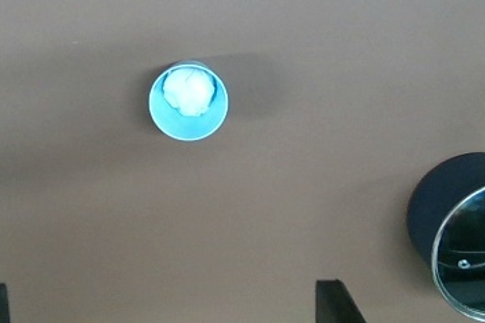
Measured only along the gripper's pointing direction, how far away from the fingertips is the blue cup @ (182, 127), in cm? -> 39.3 cm
